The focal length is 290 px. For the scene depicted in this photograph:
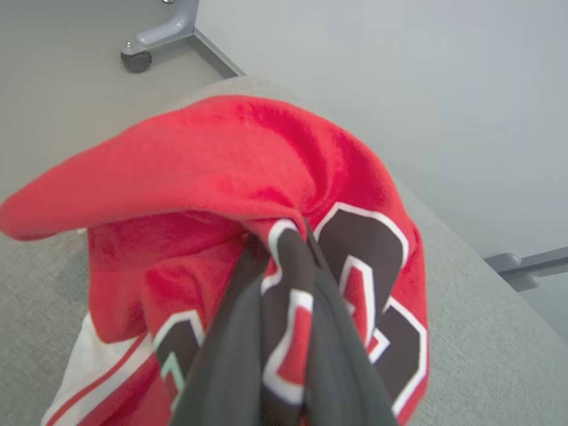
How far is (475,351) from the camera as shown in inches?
11.64

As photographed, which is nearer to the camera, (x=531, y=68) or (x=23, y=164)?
(x=531, y=68)

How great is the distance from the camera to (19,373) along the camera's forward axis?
0.522 ft

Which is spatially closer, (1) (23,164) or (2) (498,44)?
(2) (498,44)

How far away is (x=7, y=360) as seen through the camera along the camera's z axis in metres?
0.16

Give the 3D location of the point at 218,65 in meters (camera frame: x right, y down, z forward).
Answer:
(-0.185, -0.415, 0.799)

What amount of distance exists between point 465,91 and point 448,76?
0.04 meters

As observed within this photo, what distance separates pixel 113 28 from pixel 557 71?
958 mm

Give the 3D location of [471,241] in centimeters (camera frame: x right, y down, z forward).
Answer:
(43.9, 6.8, 66.6)

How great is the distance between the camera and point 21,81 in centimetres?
58.9

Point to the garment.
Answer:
[242,171]

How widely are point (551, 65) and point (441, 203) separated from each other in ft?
1.06

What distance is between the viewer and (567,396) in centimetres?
33.5

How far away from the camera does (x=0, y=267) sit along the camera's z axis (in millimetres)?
179

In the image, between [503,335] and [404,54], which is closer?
[503,335]

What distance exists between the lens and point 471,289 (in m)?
0.34

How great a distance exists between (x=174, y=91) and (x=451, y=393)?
0.80 m

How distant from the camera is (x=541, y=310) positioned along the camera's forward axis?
0.67m
